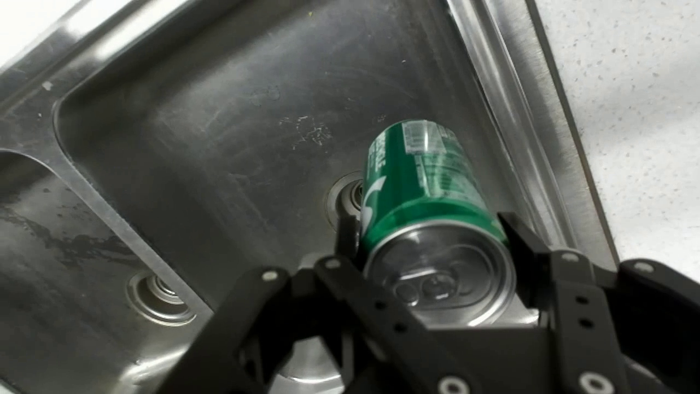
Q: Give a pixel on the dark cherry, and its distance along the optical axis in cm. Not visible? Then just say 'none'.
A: none
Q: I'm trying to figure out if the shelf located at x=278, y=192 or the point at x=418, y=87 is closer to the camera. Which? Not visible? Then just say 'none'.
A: none
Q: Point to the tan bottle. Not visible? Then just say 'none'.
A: none
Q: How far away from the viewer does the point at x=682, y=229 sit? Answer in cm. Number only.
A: 34.7
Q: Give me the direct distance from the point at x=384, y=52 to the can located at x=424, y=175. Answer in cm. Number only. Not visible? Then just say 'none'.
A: 30.1
